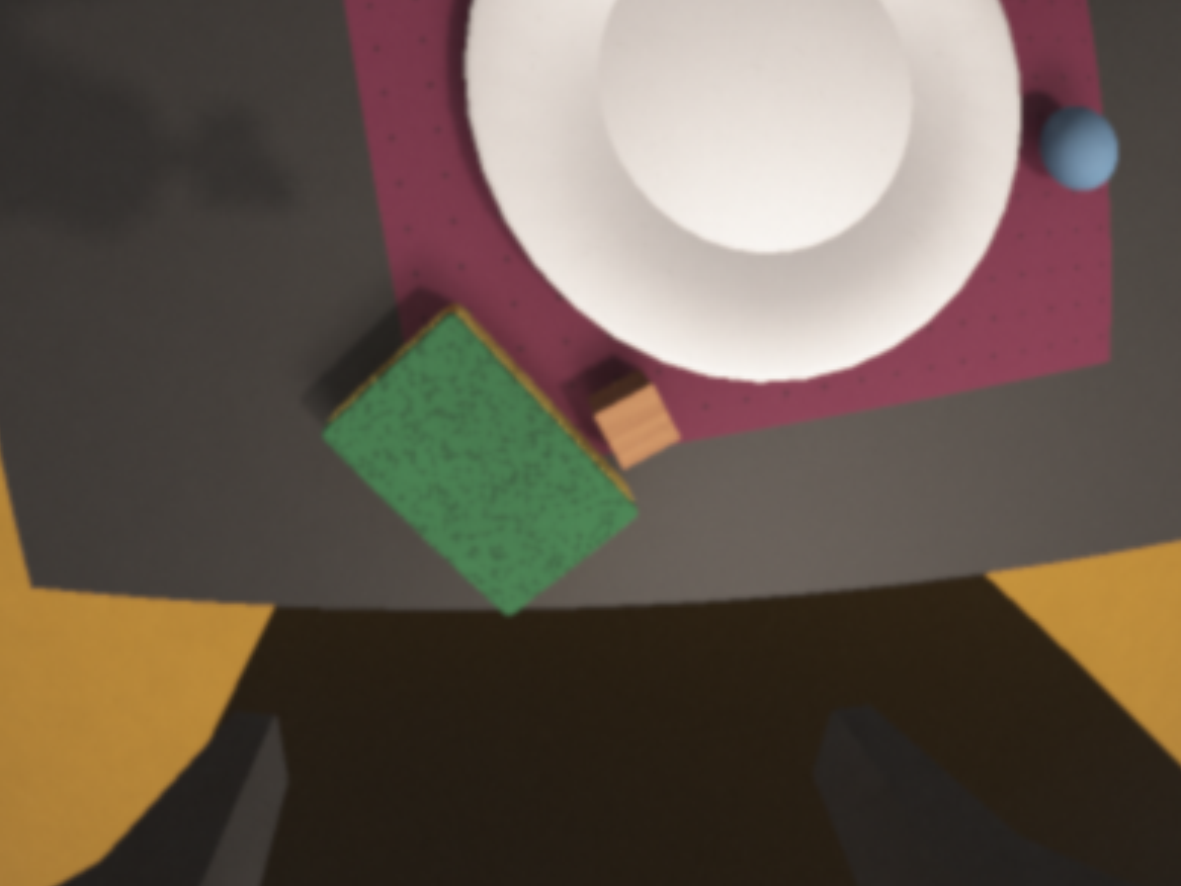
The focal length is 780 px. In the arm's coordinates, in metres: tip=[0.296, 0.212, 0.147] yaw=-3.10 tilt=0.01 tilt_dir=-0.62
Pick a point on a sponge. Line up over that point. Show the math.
Sponge: pixel (481, 462)
Going straight down, the gripper lands at: (517, 347)
Error right in the image ≈ -0.014 m
Error up in the image ≈ -0.040 m
Image right, in the arm's axes = (cos(yaw), sin(yaw)) = (cos(-3.10), sin(-3.10)) = (-0.999, -0.042)
Image up, in the arm's axes = (-sin(yaw), cos(yaw)) = (0.042, -0.999)
Move = error right × image right + error up × image up = -0.014 × (-0.999, -0.042) + (-0.040) × (0.042, -0.999) = (0.012, 0.041) m
Target = tip + move = (0.296, 0.212) + (0.012, 0.041) = (0.308, 0.253) m
Length of the move = √(0.012² + 0.041²) = 0.043 m
Lined up to begin with (within 0.02 m)? 0.043 ≥ 0.02, so no
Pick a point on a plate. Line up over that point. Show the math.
Plate: pixel (742, 92)
Going straight down, the gripper lands at: (517, 347)
Error right in the image ≈ 0.092 m
Error up in the image ≈ 0.110 m
Image right, in the arm's axes = (cos(yaw), sin(yaw)) = (cos(-3.10), sin(-3.10)) = (-0.999, -0.042)
Image up, in the arm's axes = (-sin(yaw), cos(yaw)) = (0.042, -0.999)
Move = error right × image right + error up × image up = 0.092 × (-0.999, -0.042) + 0.110 × (0.042, -0.999) = (-0.087, -0.114) m
Target = tip + move = (0.296, 0.212) + (-0.087, -0.114) = (0.209, 0.098) m
Length of the move = √((-0.087)² + (-0.114)²) = 0.143 m
Lined up to begin with (within 0.02 m)? 0.143 ≥ 0.02, so no
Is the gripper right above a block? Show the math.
Block: pixel (633, 417)
Going straight down, the gripper lands at: (517, 347)
Error right in the image ≈ 0.046 m
Error up in the image ≈ -0.022 m
Image right, in the arm's axes = (cos(yaw), sin(yaw)) = (cos(-3.10), sin(-3.10)) = (-0.999, -0.042)
Image up, in the arm's axes = (-sin(yaw), cos(yaw)) = (0.042, -0.999)
Move = error right × image right + error up × image up = 0.046 × (-0.999, -0.042) + (-0.022) × (0.042, -0.999) = (-0.047, 0.020) m
Target = tip + move = (0.296, 0.212) + (-0.047, 0.020) = (0.249, 0.232) m
Length of the move = √((-0.047)² + 0.020²) = 0.051 m
Lined up (within 0.02 m)? 0.051 ≥ 0.02, so no
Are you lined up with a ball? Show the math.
Ball: pixel (1079, 147)
Going straight down, the gripper lands at: (517, 347)
Error right in the image ≈ 0.250 m
Error up in the image ≈ 0.105 m
Image right, in the arm's axes = (cos(yaw), sin(yaw)) = (cos(-3.10), sin(-3.10)) = (-0.999, -0.042)
Image up, in the arm's axes = (-sin(yaw), cos(yaw)) = (0.042, -0.999)
Move = error right × image right + error up × image up = 0.250 × (-0.999, -0.042) + 0.105 × (0.042, -0.999) = (-0.245, -0.115) m
Target = tip + move = (0.296, 0.212) + (-0.245, -0.115) = (0.051, 0.097) m
Length of the move = √((-0.245)² + (-0.115)²) = 0.271 m
Lined up (within 0.02 m)? 0.271 ≥ 0.02, so no
